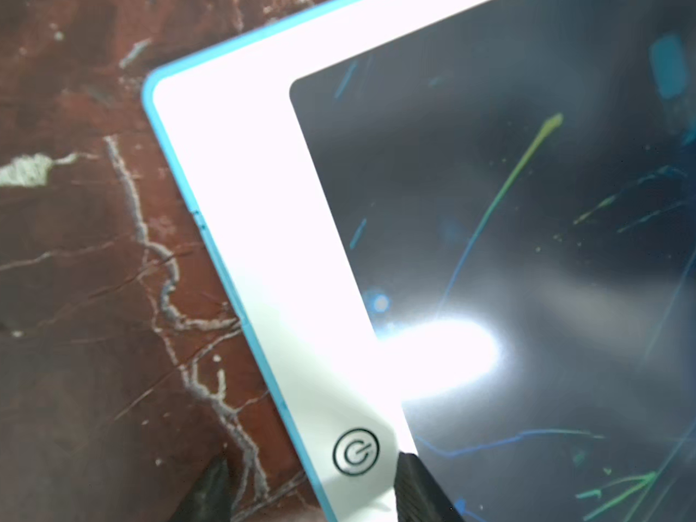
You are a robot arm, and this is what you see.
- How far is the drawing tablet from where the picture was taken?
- Maybe 9.2 cm.
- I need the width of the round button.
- 1.3 cm wide.
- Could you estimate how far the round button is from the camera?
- Close to 10.0 cm.
